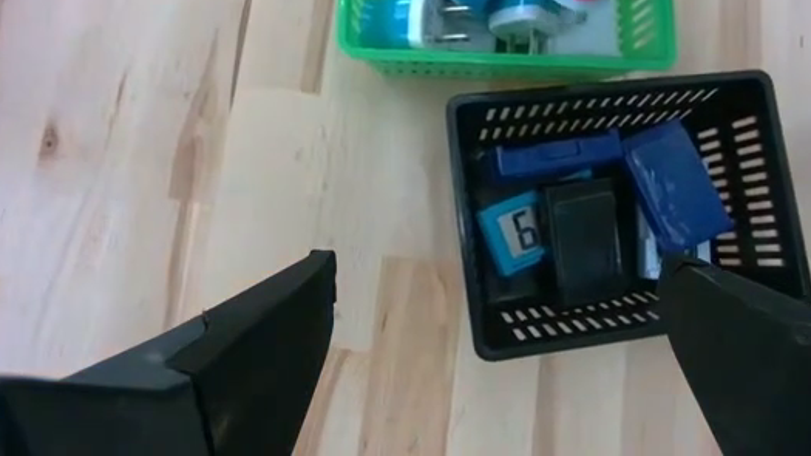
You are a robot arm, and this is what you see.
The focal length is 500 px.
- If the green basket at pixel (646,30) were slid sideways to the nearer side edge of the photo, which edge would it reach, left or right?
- Right
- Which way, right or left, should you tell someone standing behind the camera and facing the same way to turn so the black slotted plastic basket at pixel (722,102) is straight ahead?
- Right
